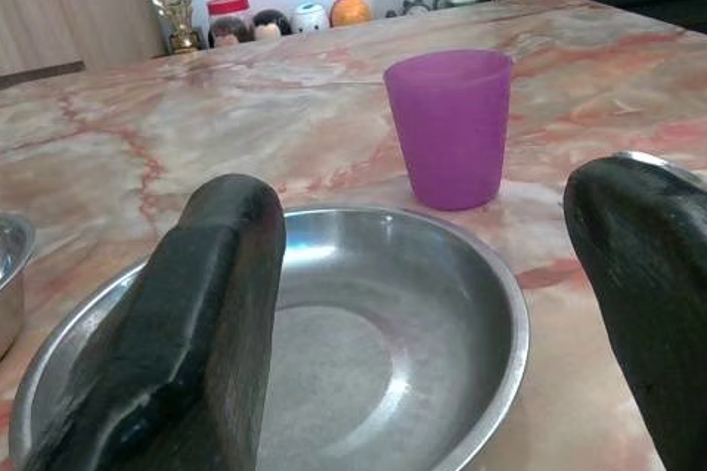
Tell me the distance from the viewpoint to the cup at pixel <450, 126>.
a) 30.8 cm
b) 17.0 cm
a) 30.8 cm
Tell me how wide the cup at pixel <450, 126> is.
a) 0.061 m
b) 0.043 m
a) 0.061 m
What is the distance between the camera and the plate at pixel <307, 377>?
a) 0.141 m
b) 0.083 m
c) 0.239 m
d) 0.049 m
c) 0.239 m
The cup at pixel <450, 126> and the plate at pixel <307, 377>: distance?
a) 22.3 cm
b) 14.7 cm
b) 14.7 cm
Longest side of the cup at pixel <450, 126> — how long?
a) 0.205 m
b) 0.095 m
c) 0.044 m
b) 0.095 m
